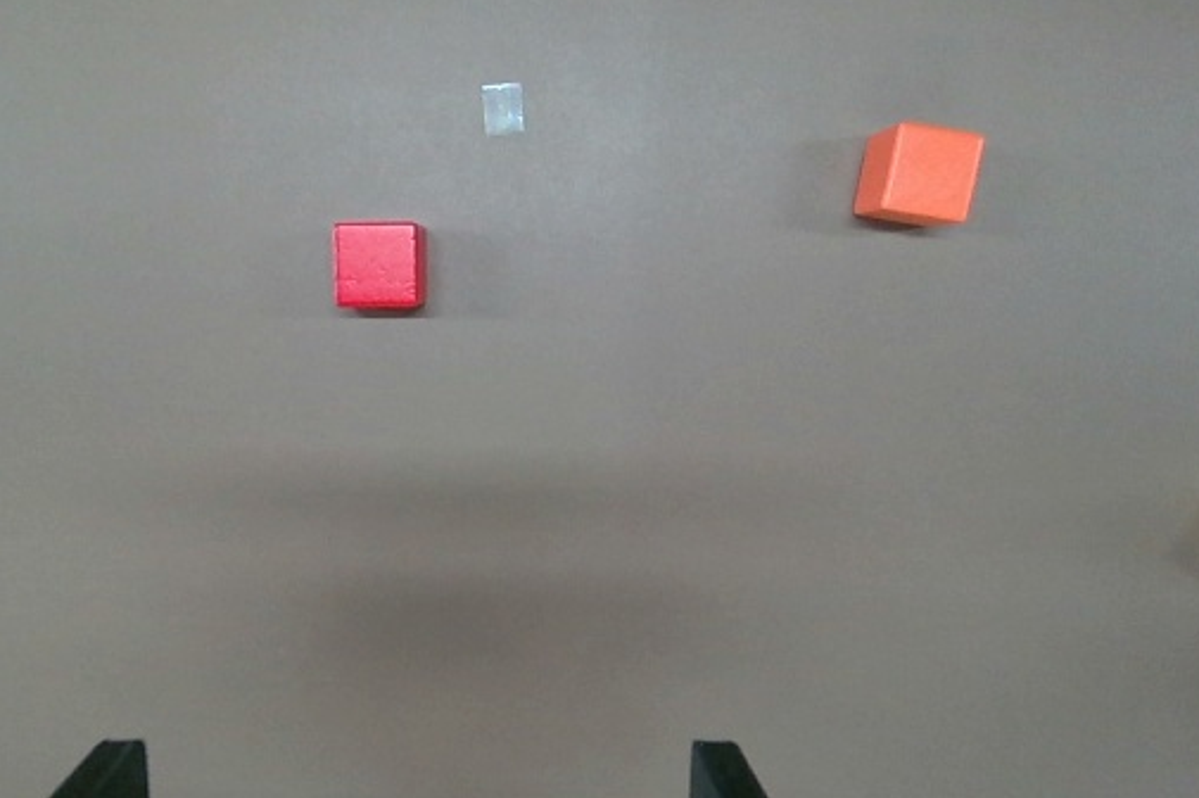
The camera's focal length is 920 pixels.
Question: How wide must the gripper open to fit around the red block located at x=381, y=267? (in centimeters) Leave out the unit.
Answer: 5

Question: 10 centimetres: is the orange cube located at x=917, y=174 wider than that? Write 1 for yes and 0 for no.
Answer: 0

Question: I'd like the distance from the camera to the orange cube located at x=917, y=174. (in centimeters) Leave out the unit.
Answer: 51

